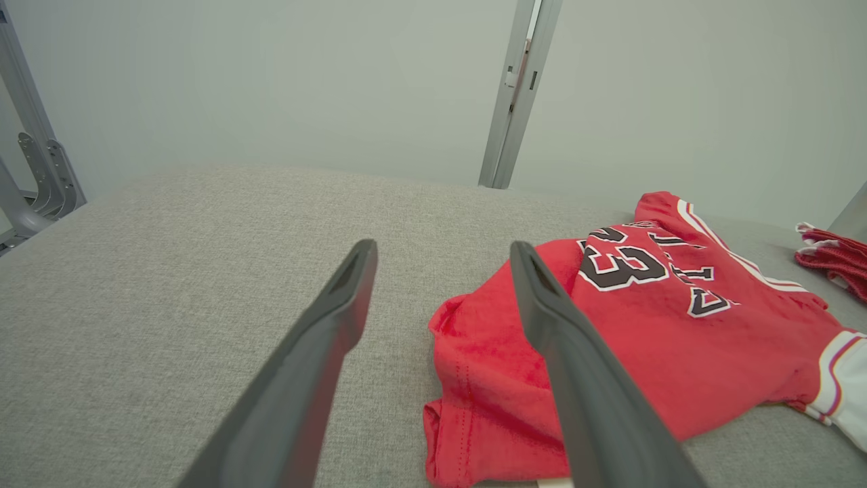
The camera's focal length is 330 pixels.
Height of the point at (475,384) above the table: 3.0 cm.
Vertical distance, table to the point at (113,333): 0.0 cm.
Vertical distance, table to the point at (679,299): 2.7 cm.
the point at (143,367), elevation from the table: 0.0 cm.
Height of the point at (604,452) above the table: 13.0 cm.
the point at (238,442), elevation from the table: 12.8 cm.
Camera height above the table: 18.7 cm.
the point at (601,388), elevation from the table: 13.2 cm.
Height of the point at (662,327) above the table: 1.5 cm.
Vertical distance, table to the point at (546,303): 13.1 cm.
